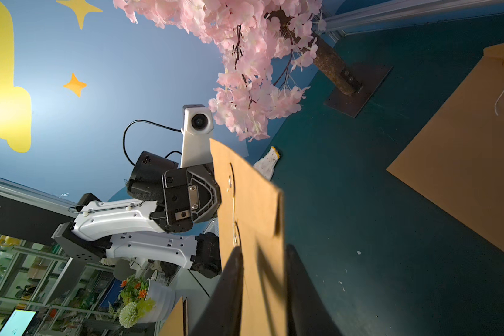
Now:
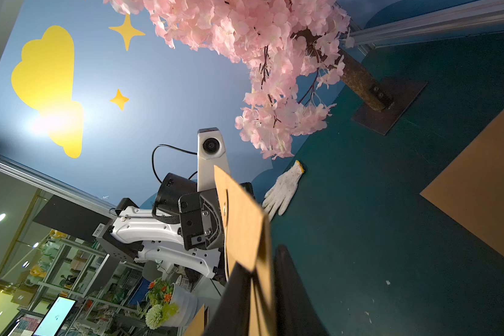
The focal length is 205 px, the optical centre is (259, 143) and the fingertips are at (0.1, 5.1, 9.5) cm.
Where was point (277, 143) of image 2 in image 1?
[252, 125]
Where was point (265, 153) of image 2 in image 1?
[241, 136]
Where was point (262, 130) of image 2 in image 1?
[237, 113]
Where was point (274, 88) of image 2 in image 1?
[248, 67]
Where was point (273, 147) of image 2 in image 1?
[249, 130]
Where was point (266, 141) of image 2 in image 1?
[242, 123]
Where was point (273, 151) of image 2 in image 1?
[249, 133]
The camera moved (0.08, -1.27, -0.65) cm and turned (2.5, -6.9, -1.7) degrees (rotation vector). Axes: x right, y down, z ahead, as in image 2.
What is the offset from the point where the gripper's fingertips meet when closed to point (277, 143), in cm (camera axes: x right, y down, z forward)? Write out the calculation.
Same point in image 1: (252, 125)
Lens distortion: small
Without the rotation = (252, 125) rotated by (-2.5, 6.9, 1.7) degrees = (277, 134)
Disparity in y = 134 − 143 = -9 px, too small to triangulate
Estimated depth ≈ 34.7 cm
Right of the camera = (x − centre x) × depth ÷ focal length = (277 − 259) × 34.7 ÷ 205 = 3.0 cm
Down from the camera = (y − centre y) × depth ÷ focal length = (143 − 143) × 34.7 ÷ 205 = 0.0 cm
From the fingertips = (right, down, depth) − fingertips = (3.0, 0.0, 34.7) − (0.1, 5.1, 9.5) = (2.9, -5.1, 25.2) cm
Between the fingers? no
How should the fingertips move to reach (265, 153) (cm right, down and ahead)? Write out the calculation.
Same point in image 1: (241, 136)
Lens distortion: small
Without the rotation = (241, 136) rotated by (-2.5, 6.9, 1.7) degrees = (266, 145)
Disparity in y = 145 − 153 = -8 px, too small to triangulate
Estimated depth ≈ 35.2 cm
Right of the camera = (x − centre x) × depth ÷ focal length = (265 − 259) × 35.2 ÷ 205 = 1.0 cm
Down from the camera = (y − centre y) × depth ÷ focal length = (153 − 143) × 35.2 ÷ 205 = 1.7 cm
From the fingertips = (right, down, depth) − fingertips = (1.0, 1.7, 35.2) − (0.1, 5.1, 9.5) = (0.9, -3.4, 25.7) cm
Between the fingers? no
